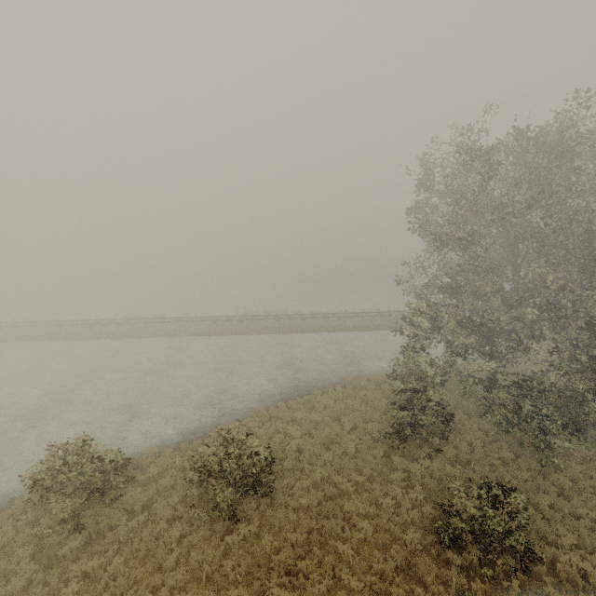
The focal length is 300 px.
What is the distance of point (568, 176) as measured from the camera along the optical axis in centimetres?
1131

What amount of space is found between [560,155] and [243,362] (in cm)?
2265

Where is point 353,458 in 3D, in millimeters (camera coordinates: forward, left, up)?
(14016, -2606, -7555)

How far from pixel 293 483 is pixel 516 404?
982 centimetres

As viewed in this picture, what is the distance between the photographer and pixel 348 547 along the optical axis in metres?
9.88

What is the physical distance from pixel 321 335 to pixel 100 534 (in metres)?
23.5

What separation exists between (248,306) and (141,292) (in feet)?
80.3

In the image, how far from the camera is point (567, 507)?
36.8ft

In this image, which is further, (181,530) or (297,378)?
(297,378)

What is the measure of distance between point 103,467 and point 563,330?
19.0 metres

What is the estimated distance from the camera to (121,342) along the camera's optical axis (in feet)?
96.8

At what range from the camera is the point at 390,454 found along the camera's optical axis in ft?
46.8

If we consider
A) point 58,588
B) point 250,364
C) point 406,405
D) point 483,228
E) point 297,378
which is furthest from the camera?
point 250,364

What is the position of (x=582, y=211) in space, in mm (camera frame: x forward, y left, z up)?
(10633, -10151, 3074)

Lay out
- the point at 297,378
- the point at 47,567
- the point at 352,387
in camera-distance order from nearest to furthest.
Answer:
the point at 47,567 < the point at 352,387 < the point at 297,378

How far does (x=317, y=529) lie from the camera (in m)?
10.6

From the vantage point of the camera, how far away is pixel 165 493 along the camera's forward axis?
11.9 m

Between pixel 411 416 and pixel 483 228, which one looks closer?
pixel 483 228

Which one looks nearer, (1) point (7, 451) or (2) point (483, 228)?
(2) point (483, 228)

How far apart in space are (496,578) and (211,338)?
1046 inches
